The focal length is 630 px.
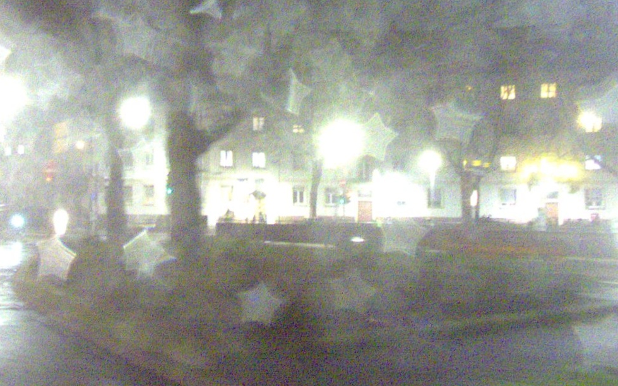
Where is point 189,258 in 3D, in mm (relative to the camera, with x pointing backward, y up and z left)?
(-10721, -1099, 2063)

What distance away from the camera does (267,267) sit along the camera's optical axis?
10234 millimetres

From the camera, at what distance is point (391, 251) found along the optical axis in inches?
431

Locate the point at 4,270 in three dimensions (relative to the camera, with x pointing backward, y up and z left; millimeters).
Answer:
(-15003, -1949, 7757)

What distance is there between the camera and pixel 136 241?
14760 millimetres

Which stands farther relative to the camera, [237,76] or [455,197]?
[455,197]

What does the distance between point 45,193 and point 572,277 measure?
226 feet

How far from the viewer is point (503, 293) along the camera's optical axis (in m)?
8.35

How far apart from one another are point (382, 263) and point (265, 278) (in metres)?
1.71

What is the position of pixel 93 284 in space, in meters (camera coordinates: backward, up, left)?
(-9.02, -1.33, 3.21)

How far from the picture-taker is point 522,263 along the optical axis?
9187 millimetres

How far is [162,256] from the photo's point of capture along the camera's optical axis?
39.0ft

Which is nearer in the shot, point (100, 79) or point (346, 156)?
point (100, 79)

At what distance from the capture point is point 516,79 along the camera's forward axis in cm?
5861

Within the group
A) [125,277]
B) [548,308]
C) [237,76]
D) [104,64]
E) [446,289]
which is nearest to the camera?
[446,289]

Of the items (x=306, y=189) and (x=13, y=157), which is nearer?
(x=306, y=189)

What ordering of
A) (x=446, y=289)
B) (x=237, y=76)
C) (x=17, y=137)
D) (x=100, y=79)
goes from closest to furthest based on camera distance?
(x=446, y=289), (x=237, y=76), (x=100, y=79), (x=17, y=137)

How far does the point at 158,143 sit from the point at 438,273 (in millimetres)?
45645

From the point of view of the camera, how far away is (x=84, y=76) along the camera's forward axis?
1647 cm

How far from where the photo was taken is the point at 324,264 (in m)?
9.61

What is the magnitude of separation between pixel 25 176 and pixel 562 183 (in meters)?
56.4

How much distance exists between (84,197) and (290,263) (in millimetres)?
61500

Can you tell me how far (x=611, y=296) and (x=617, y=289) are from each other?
60 centimetres
